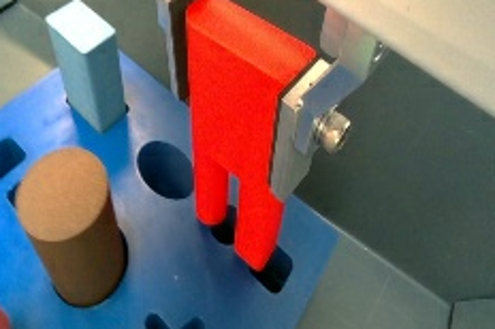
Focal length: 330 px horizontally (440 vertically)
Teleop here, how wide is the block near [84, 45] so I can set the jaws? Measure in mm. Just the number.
40
